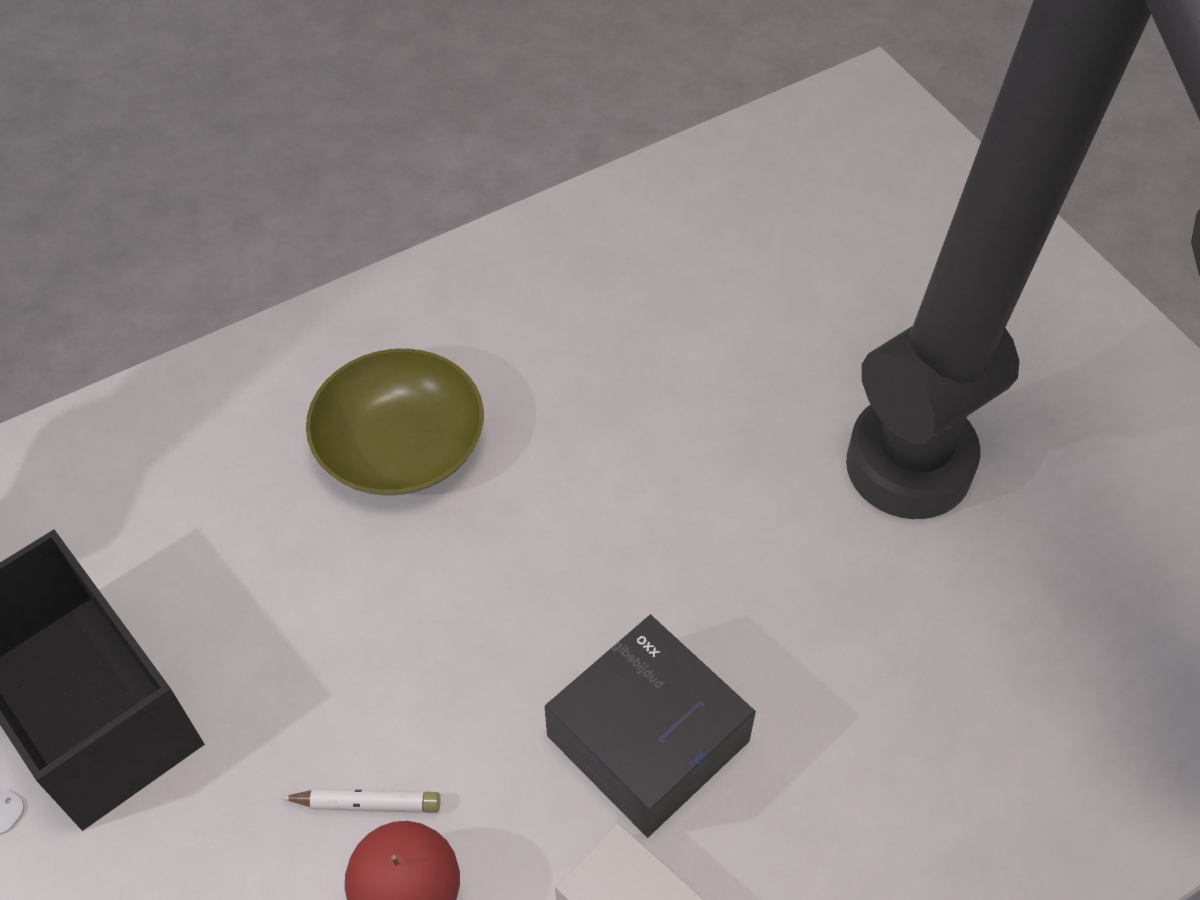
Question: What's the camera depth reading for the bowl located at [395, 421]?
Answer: 102.7 cm

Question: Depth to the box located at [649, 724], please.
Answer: 84.7 cm

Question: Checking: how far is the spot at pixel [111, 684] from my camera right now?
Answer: 91.3 cm

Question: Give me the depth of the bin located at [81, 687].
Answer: 91.2 cm

